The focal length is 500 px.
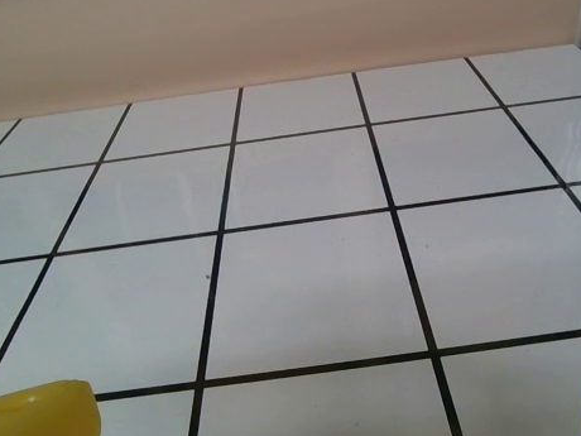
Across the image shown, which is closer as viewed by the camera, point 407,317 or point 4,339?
point 407,317

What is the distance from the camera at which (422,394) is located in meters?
0.19

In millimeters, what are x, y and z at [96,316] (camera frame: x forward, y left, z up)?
(256, 96, -49)

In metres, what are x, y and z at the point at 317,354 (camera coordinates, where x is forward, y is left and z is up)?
(0.215, -0.012, -0.059)

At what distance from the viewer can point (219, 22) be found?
0.45m

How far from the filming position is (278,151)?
353 mm

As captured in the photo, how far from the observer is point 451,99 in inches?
14.70

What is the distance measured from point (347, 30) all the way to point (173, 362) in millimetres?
344

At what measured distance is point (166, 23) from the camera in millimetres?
450

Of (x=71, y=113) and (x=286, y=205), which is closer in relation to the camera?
(x=286, y=205)

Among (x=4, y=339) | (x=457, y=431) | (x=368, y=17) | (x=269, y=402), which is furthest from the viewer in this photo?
(x=368, y=17)

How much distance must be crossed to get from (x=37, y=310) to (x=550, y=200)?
281mm

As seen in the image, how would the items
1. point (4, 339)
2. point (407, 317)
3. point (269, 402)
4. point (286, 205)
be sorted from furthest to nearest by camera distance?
point (286, 205)
point (4, 339)
point (407, 317)
point (269, 402)

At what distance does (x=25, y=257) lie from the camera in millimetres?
303

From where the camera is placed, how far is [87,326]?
251 mm

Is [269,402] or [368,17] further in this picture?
[368,17]

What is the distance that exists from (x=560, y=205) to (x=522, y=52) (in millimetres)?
217

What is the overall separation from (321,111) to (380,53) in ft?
0.40

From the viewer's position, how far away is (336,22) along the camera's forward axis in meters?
0.45

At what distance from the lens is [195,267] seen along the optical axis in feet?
0.89

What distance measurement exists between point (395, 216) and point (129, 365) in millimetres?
156

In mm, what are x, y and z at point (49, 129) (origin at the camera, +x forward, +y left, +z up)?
(437, 203, 75)

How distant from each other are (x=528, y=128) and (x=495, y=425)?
0.727 ft
